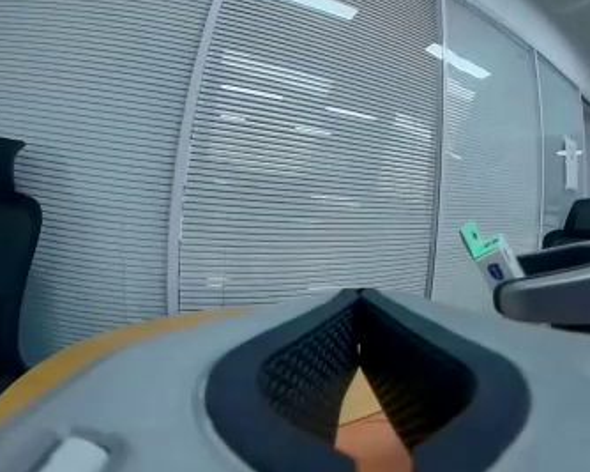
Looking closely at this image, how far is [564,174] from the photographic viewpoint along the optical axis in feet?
5.026

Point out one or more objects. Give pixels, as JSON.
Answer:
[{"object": "package", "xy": [488, 248]}]

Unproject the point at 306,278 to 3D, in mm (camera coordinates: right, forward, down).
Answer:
(41, 1063, 164)

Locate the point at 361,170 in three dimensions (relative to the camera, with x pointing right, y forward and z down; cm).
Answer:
(26.4, 103.8, -26.1)

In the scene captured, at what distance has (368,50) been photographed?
934mm

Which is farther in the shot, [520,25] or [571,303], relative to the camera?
[520,25]

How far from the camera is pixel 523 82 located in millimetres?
1227

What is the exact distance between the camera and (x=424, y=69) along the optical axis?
1.019 m

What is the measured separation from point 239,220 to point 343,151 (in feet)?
1.548

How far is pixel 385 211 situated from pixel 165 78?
0.996m

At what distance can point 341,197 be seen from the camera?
1.039 m

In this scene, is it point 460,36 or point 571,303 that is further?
point 460,36

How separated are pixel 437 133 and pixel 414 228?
493 mm

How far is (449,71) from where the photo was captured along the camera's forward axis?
105.6 centimetres

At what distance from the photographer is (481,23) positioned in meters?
1.055

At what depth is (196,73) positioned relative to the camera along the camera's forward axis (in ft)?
2.638

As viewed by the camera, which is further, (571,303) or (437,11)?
(437,11)

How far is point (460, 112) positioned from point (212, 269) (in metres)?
1.379
